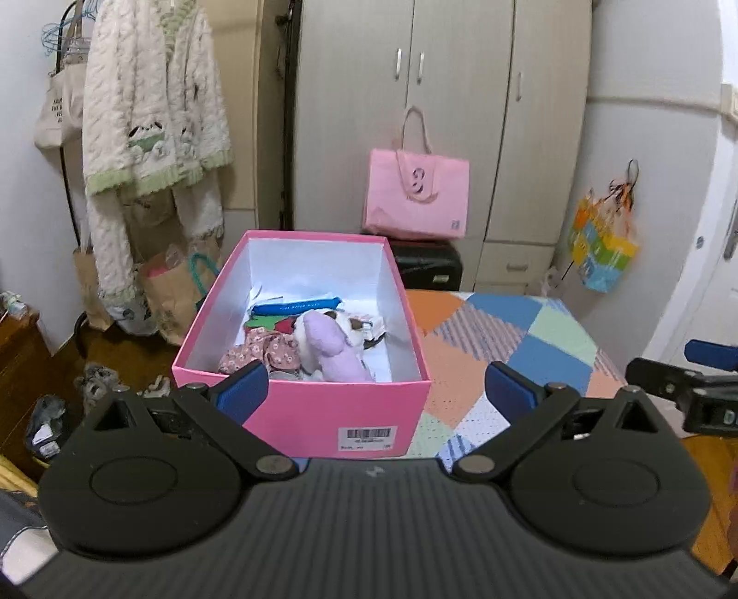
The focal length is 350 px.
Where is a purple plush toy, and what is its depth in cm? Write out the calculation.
Position in the image: (339, 362)
Endpoints: (318, 360), (348, 341)
Size in pixels = √((348 − 318)² + (360 − 341)²) = 36 px
Physical size ≈ 3.3 cm
Distance = focal length × physical size ÷ size in pixels = 350 × 3.3 ÷ 36 = 32.1 cm
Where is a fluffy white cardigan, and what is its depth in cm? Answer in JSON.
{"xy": [155, 127], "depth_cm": 71.0}
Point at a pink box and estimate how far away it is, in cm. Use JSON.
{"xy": [300, 419], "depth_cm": 25.7}
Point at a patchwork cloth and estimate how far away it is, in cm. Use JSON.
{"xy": [465, 331], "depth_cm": 49.4}
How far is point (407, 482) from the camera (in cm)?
5.5
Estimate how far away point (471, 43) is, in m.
0.89
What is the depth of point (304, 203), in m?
1.13
